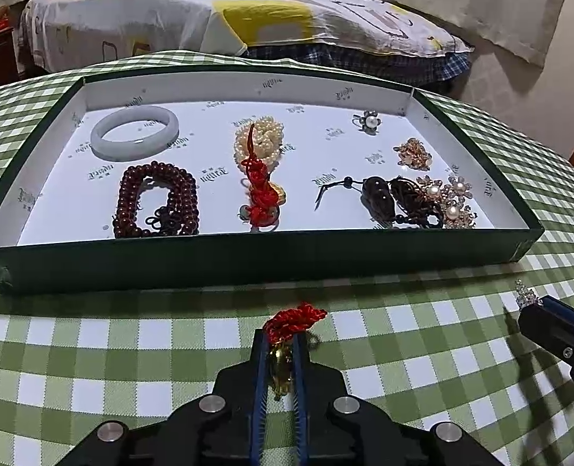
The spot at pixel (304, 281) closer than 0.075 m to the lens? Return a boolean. false
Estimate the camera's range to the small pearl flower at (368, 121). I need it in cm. 27.4 cm or so.
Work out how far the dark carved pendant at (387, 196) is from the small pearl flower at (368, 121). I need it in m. roughly 0.111 m
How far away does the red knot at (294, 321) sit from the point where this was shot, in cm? Looks like 12.4 cm.
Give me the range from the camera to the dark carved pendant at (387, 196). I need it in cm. Around 19.4 cm.
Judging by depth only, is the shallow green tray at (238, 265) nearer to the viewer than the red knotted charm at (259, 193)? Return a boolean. true
